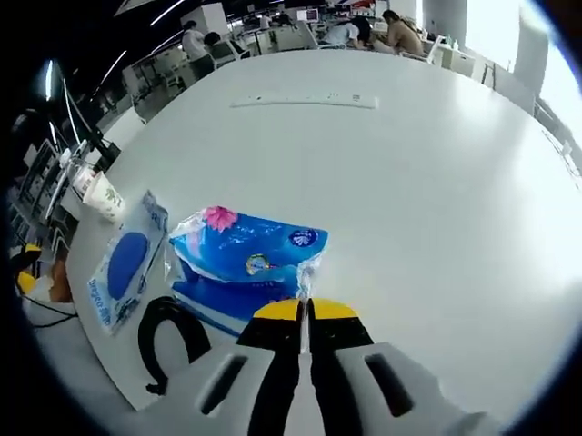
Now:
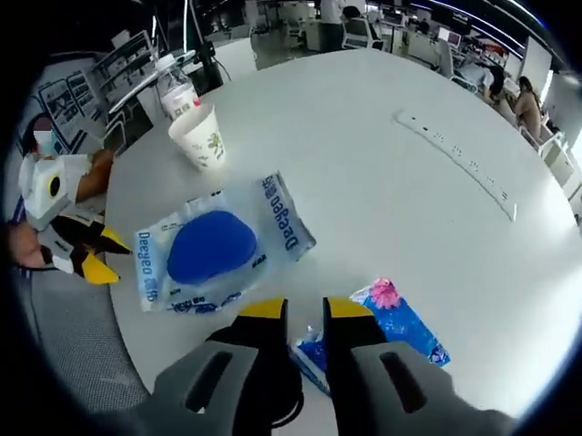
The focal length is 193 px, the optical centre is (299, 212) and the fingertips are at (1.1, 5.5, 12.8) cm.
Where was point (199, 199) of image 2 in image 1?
[114, 236]
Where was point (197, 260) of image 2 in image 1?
[122, 273]
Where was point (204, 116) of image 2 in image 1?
[98, 179]
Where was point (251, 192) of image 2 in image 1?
[141, 211]
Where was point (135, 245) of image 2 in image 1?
[89, 291]
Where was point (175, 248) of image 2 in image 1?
[110, 276]
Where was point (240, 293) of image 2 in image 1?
[144, 278]
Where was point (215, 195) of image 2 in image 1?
[121, 227]
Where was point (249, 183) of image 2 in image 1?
[139, 207]
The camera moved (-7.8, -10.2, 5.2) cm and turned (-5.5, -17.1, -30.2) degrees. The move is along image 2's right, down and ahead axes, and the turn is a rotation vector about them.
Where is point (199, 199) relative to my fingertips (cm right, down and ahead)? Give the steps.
Match in image 1: (114, 236)
Lens distortion: too large to triangulate
Depth by eye ≈ 21.4 cm
Right of the camera ≈ -12.3 cm
Down from the camera ≈ -1.6 cm
Offset = (right, down, depth) - fingertips = (-12.3, -1.6, 21.4) - (1.1, 5.5, 12.8) = (-13.4, -7.1, 8.6) cm
Between the fingers? no
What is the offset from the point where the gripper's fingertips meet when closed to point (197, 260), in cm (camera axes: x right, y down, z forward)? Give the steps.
Match in image 1: (122, 273)
Lens distortion: too large to triangulate
Depth by eye ≈ 17.6 cm
Right of the camera ≈ -10.6 cm
Down from the camera ≈ 5.0 cm
Offset = (right, down, depth) - fingertips = (-10.6, 5.0, 17.6) - (1.1, 5.5, 12.8) = (-11.7, -0.5, 4.8) cm
Between the fingers? no
